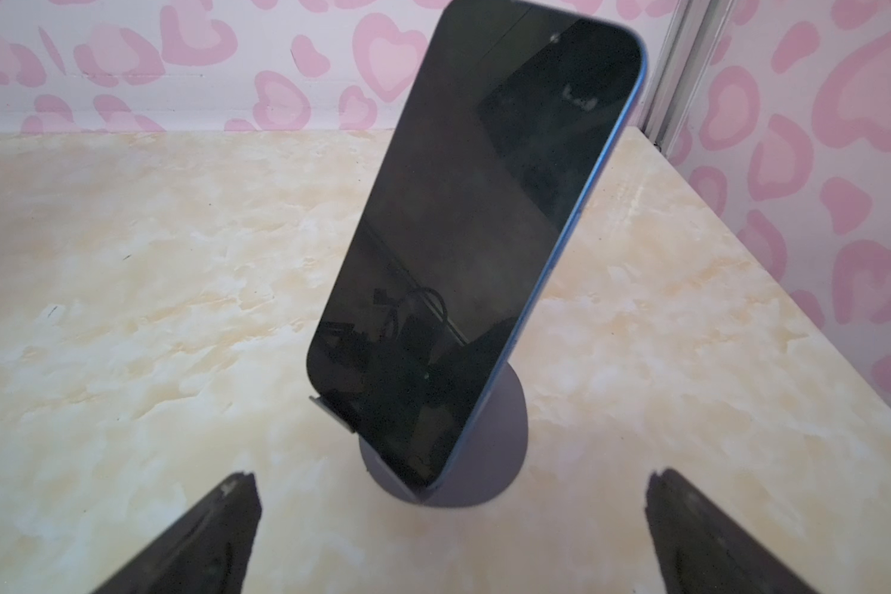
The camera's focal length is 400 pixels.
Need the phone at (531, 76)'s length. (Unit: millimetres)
My estimate is 144 millimetres.
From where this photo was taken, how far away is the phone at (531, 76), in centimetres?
Approximately 12.1 centimetres.
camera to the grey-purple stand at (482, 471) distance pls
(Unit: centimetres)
That's 18.1 centimetres.
